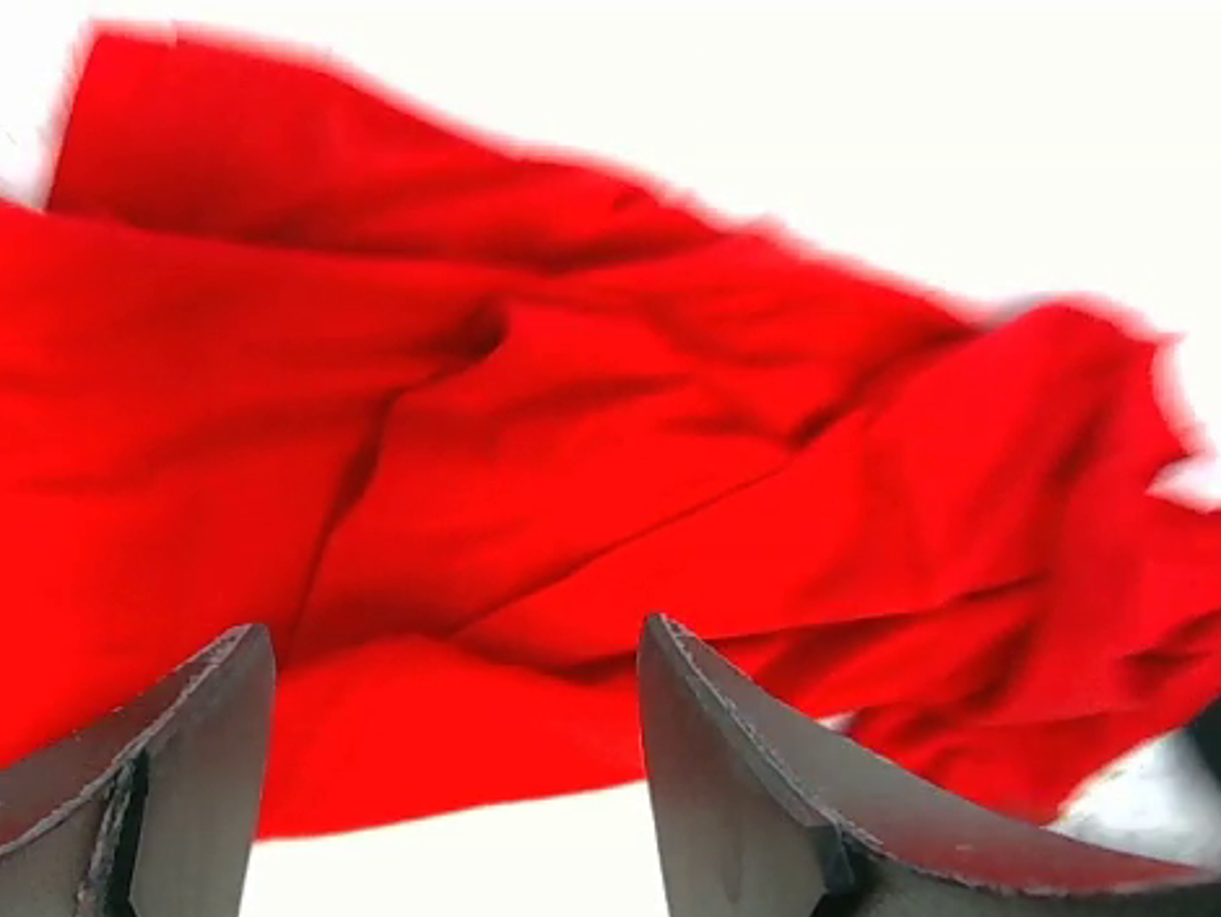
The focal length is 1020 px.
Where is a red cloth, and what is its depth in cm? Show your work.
Location: (414, 396)
Edges: (420, 118), (443, 808)
Size in pixels = √((443 - 420)² + (808 - 118)²) = 690 px
Real size ≈ 20.2 cm
Distance from the camera = focal length × real size / size in pixels = 1020 × 20.2 / 690 = 29.9 cm
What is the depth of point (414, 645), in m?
0.289
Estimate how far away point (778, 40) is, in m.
0.335
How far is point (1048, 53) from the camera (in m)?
0.392
